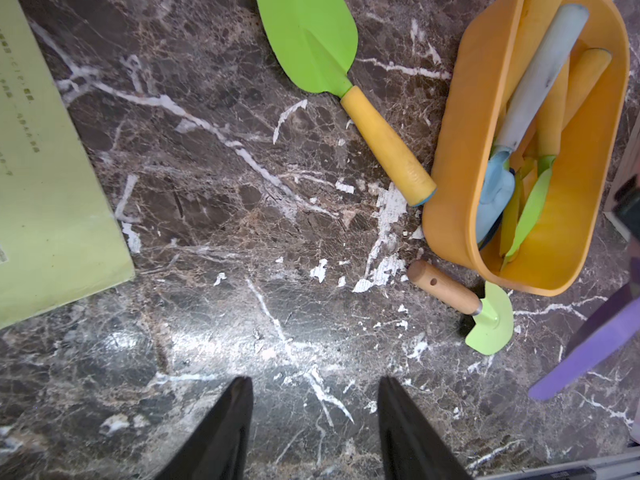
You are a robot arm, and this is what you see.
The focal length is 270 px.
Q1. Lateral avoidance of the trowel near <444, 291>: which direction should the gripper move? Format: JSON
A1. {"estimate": "left"}

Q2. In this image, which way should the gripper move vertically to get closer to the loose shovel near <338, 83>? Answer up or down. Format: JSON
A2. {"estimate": "up"}

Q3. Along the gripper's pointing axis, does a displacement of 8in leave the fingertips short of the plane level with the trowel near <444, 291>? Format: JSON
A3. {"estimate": false}

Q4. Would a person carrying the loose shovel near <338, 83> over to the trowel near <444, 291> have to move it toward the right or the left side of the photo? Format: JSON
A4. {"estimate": "right"}

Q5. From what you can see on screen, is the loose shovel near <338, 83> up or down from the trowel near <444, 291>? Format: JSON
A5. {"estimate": "up"}

